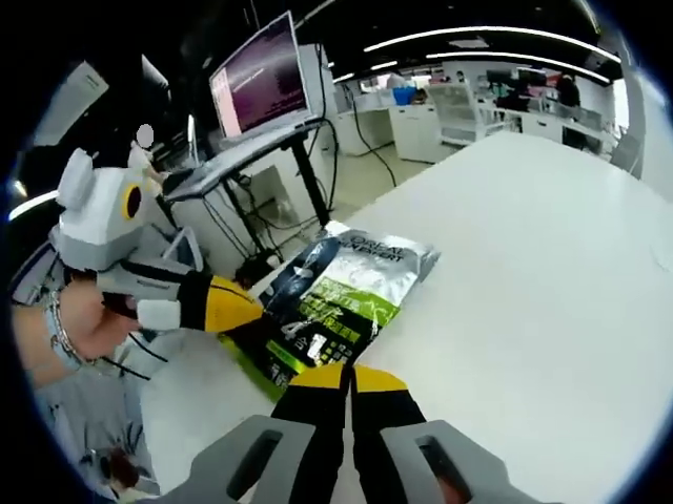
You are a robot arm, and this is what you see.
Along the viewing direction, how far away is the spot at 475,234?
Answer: Around 8.1 in
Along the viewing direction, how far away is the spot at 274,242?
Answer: Around 69.6 in
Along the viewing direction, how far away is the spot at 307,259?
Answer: Around 7.7 in
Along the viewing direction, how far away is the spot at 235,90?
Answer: Around 14.0 in
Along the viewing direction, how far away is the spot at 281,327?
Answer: Around 6.0 in
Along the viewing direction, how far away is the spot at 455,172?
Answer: Around 13.1 in
